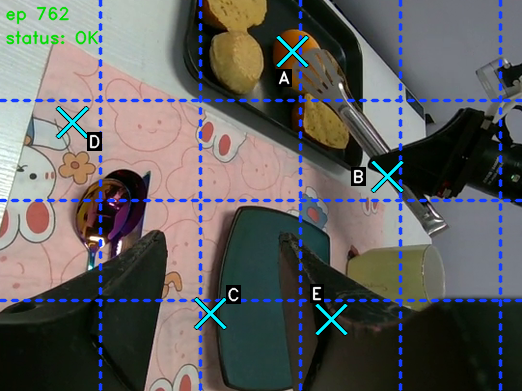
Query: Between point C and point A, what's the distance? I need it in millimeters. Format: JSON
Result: {"value_mm": 320}
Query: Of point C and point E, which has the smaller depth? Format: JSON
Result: {"value": "point E"}
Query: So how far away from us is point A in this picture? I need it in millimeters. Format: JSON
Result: {"value_mm": 467}
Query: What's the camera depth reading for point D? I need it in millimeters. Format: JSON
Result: {"value_mm": 283}
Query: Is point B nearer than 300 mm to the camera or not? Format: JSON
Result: {"value": false}
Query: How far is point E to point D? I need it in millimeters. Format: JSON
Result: {"value_mm": 279}
